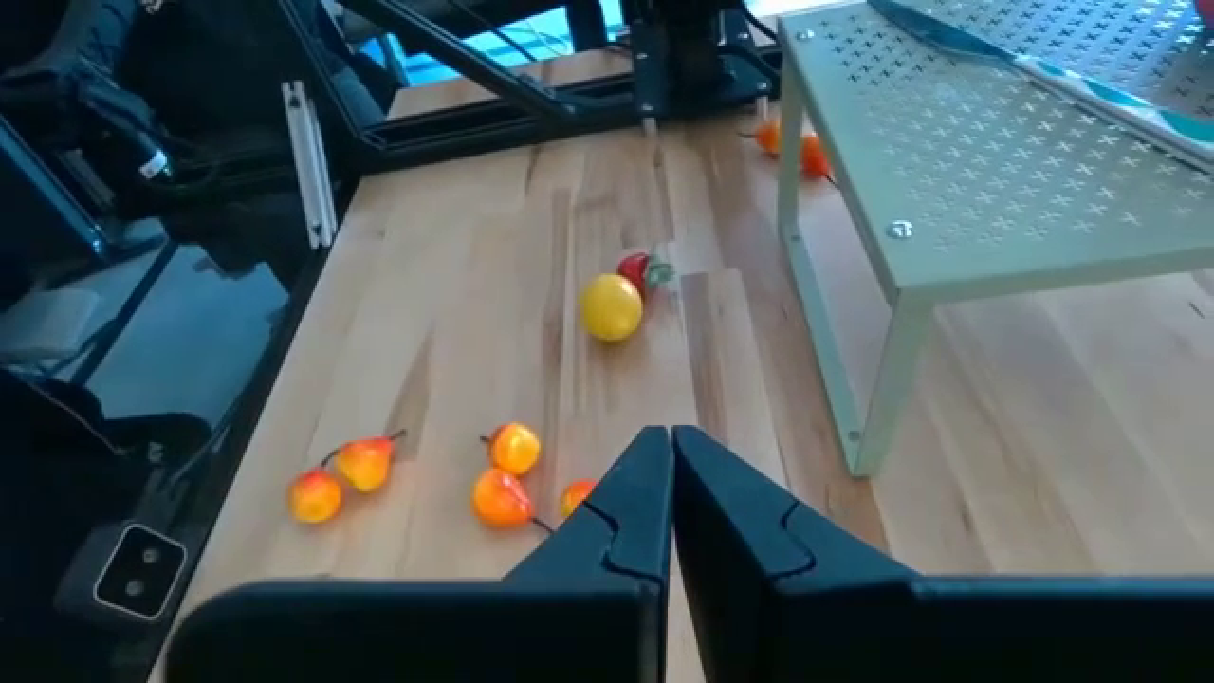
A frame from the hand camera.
Would the orange fruit at (x=313, y=496) lead if the silver knife at (x=1173, y=131) and the orange fruit at (x=313, y=496) got reeled in toward the camera together?
no

If objects in the photo were listed from top to bottom, which of the orange fruit at (x=313, y=496) or the silver knife at (x=1173, y=131) would come earlier?
the silver knife

To close the gap between the orange fruit at (x=313, y=496) and the silver knife at (x=1173, y=131) by moving only the silver knife at (x=1173, y=131), which way should the arm slide it in the image, right or left?
left

If a robot used the silver knife at (x=1173, y=131)'s position as its estimate of where the orange fruit at (x=313, y=496) is, which way would that estimate be off in the image, left or right?
right

Cropping in from just one edge, from which edge, top or bottom, would the silver knife at (x=1173, y=131) survive longer than the orange fruit at (x=313, y=496)?
bottom

